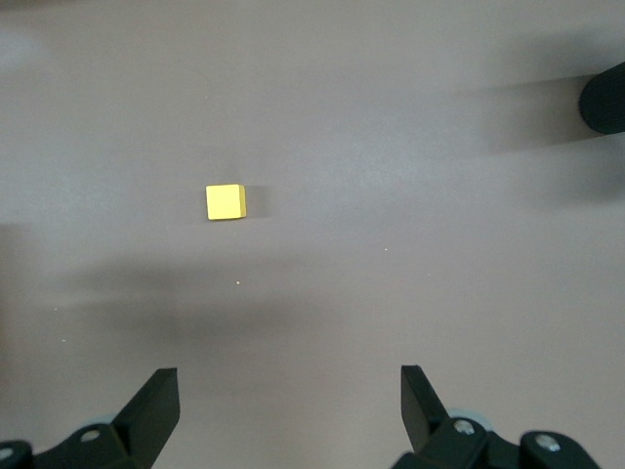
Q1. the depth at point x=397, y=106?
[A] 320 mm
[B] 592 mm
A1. B

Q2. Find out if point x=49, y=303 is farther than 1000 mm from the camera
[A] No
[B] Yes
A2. A

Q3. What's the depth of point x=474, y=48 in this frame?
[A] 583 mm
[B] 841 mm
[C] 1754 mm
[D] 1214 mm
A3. A

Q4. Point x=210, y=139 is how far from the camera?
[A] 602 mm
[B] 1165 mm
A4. A

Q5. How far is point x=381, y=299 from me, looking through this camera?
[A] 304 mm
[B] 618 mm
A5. B

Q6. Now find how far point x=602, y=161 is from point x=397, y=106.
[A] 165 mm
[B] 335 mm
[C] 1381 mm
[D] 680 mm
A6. B

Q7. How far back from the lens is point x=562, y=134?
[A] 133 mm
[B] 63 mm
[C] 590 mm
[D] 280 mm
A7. C

